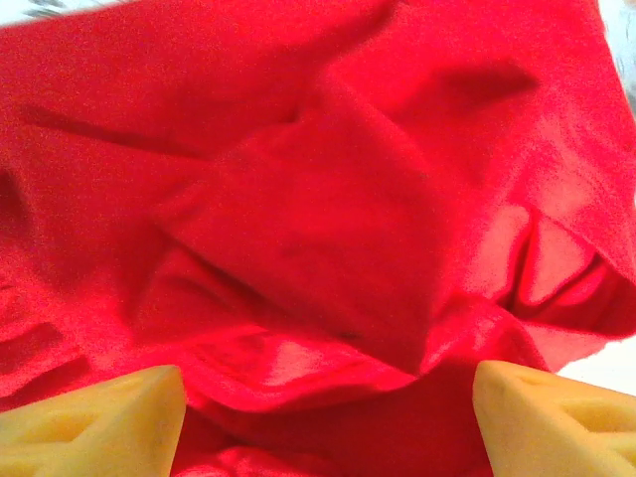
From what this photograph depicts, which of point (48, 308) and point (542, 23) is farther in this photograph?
point (542, 23)

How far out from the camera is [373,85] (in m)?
0.150

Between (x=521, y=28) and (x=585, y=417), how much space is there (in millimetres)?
149

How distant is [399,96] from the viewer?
0.154 meters

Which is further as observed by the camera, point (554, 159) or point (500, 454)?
point (554, 159)

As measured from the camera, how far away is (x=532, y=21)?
0.156 metres

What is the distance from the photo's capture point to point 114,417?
2.64 inches

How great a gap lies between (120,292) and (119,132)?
0.194 ft

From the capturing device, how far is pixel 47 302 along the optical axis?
135mm

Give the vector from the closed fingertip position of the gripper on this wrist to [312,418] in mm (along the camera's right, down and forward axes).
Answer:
(-5, 31, 47)

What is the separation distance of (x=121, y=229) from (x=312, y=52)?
98mm

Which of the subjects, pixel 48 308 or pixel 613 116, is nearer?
pixel 48 308

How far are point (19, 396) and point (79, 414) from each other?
9.2 centimetres

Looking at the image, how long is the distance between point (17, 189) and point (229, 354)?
3.72 inches

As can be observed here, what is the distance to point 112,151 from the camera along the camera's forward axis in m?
0.141

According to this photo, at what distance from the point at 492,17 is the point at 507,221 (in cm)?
8.3

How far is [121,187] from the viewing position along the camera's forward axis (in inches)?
5.49

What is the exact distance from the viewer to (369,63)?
0.148 meters

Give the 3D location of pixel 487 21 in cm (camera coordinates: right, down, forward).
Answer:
(6.7, -8.8, 15.5)

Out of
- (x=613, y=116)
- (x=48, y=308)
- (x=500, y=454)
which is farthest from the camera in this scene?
(x=613, y=116)

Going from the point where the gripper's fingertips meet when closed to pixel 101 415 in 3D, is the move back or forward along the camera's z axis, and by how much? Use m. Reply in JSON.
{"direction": "back", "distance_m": 0.025}

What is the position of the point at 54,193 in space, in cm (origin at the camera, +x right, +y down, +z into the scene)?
(-9.4, -1.6, 13.5)

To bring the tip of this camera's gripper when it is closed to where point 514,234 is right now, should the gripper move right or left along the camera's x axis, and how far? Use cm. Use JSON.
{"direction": "right", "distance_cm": 8.2}

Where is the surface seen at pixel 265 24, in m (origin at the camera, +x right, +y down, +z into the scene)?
(-0.021, -0.082, 0.148)

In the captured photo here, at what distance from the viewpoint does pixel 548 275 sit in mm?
171

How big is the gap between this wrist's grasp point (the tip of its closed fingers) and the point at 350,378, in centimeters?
4.6

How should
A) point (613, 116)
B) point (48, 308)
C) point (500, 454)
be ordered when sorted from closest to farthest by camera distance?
point (500, 454), point (48, 308), point (613, 116)
